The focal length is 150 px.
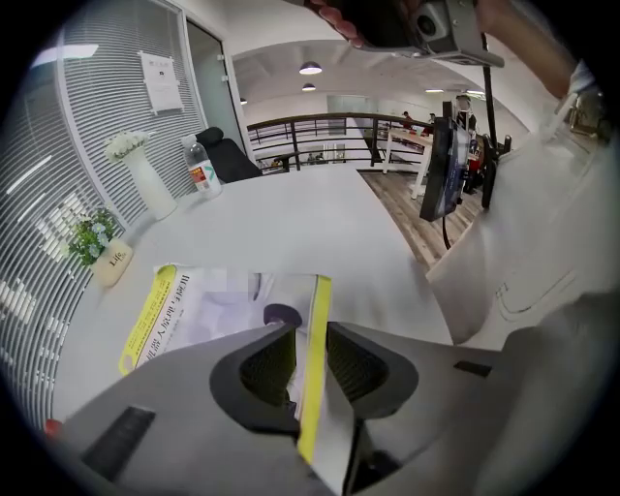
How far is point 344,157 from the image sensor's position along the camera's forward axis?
2658 mm

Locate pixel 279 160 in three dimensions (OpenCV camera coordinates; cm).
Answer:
(-30.1, -83.0, 121.8)

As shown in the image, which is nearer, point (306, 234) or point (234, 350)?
point (234, 350)

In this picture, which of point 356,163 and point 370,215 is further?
point 356,163

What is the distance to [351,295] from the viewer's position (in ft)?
0.510

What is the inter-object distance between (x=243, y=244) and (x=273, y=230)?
5.3cm

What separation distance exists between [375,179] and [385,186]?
0.299m

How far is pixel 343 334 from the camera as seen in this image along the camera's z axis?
83mm

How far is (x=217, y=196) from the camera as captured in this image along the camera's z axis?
380mm

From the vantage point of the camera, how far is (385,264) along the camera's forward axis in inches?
6.98

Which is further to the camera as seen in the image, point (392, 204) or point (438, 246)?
point (392, 204)

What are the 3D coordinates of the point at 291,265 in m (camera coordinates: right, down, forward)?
(-0.027, 0.021, 0.184)

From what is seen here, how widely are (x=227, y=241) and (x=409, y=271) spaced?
0.912 ft

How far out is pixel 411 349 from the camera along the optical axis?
0.180 ft

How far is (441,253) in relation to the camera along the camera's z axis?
1140 mm

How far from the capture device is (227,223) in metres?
0.266

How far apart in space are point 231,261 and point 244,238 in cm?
4.7
